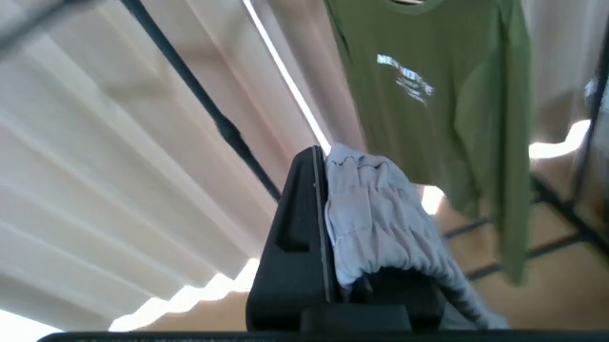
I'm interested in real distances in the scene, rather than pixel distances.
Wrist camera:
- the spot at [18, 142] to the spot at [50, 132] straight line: 8.4 centimetres
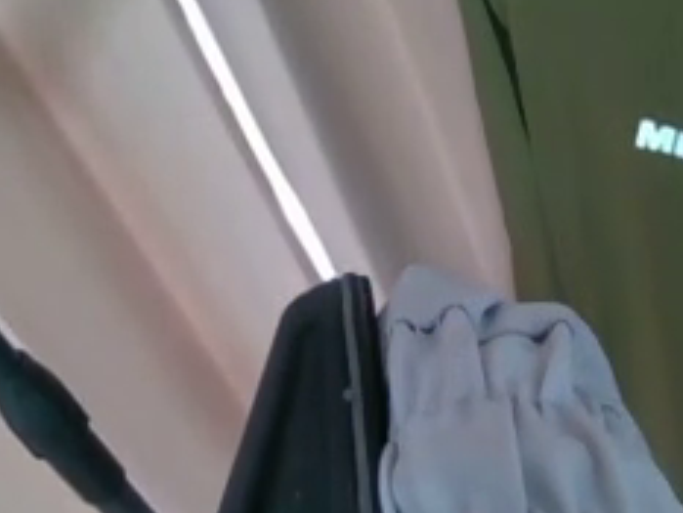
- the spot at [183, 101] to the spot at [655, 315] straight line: 31.0 centimetres
